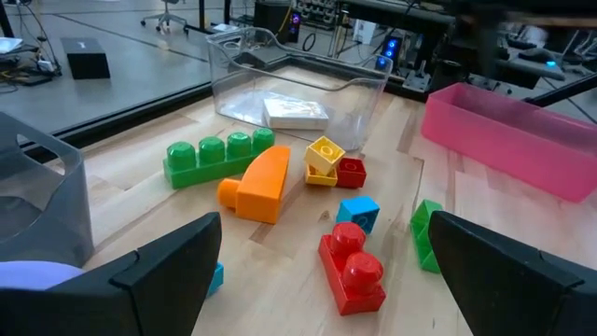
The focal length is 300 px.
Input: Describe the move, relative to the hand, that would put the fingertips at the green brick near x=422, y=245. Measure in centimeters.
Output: Right: 9.9 centimetres / down: 10.2 centimetres / forward: 13.8 centimetres.
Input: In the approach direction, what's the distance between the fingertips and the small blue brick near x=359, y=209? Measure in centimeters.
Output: About 14.3 centimetres.
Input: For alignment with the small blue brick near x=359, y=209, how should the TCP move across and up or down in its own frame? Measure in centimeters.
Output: Right: 4.1 centimetres / down: 6.8 centimetres.
